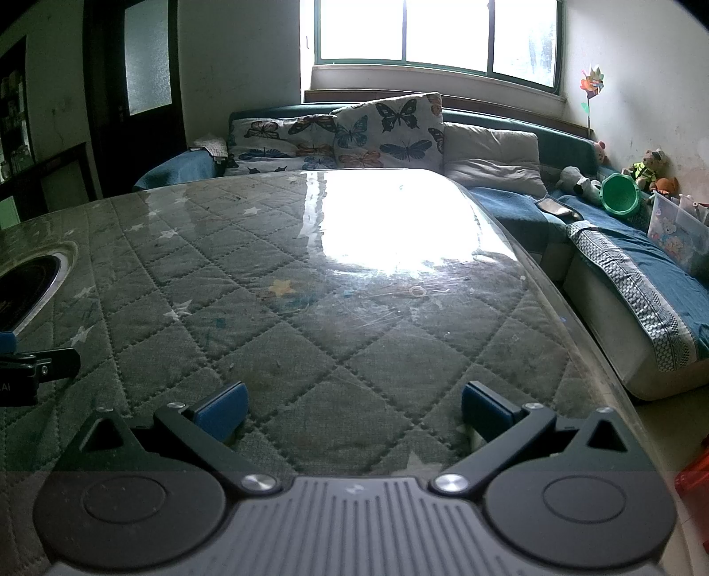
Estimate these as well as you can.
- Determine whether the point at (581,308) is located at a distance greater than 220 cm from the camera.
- no
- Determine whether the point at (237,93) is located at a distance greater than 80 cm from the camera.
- yes
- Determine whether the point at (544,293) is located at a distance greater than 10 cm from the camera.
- yes
